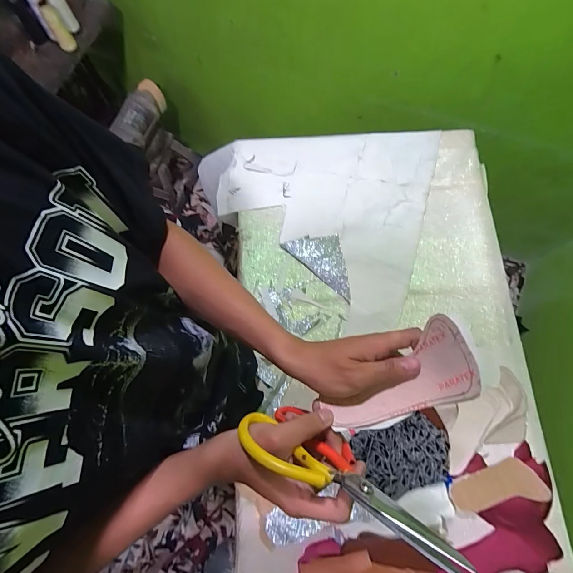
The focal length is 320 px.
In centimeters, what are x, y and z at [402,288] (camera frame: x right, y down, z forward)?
(26.5, 0.5, 73.7)

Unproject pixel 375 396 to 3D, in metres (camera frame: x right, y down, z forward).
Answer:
(0.090, 0.111, 0.321)

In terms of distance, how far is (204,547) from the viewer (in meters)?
1.211

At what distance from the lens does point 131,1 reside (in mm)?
1018

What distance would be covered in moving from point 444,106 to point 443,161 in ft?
1.117

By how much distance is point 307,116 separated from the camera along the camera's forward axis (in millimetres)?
1201

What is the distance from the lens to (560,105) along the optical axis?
86.0 cm

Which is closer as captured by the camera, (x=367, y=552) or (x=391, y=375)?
(x=391, y=375)

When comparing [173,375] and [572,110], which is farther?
[572,110]

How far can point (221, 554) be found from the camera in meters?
1.135

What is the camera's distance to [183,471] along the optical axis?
32.4 centimetres

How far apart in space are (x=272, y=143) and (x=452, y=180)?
1.509ft

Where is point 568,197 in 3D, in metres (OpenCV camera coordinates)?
(0.918, -0.289, 1.055)

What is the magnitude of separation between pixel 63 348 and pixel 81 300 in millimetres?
36

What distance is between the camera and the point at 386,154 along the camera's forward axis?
820 mm

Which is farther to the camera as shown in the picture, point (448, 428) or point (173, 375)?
point (448, 428)

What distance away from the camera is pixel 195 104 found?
1.360 metres

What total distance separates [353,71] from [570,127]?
627mm

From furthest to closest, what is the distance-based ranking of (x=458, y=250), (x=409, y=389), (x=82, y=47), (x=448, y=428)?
(x=82, y=47) > (x=458, y=250) > (x=448, y=428) > (x=409, y=389)

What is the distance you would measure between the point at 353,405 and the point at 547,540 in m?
0.583

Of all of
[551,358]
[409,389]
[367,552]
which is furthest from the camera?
[551,358]

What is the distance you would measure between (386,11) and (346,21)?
0.106 m

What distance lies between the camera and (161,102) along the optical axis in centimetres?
121.4
